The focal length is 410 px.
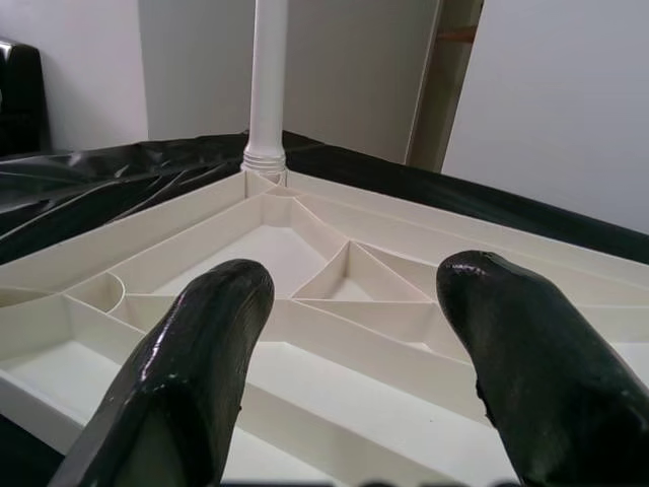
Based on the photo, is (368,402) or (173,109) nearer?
(368,402)

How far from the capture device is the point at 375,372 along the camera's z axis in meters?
0.211

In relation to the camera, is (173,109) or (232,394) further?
(173,109)

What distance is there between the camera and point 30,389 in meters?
0.169

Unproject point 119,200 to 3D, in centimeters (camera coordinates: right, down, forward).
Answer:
(-22.3, -4.1, 44.4)

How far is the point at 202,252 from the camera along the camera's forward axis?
1.017 feet

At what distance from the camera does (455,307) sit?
0.307ft

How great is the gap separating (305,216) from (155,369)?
1.053 ft

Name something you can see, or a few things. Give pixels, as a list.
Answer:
- ribbed underside [335, 294]

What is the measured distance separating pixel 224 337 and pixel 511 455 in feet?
0.187

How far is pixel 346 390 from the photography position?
201 mm

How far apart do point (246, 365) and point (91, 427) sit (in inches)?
1.27

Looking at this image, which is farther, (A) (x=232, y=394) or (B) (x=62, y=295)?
(B) (x=62, y=295)

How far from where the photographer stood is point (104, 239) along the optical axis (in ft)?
0.868

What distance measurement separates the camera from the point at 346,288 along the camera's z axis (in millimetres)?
296

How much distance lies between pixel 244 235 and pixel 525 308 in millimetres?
307

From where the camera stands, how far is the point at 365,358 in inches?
8.36

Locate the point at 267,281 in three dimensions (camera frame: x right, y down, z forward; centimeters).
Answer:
(-1.4, 1.0, 10.0)
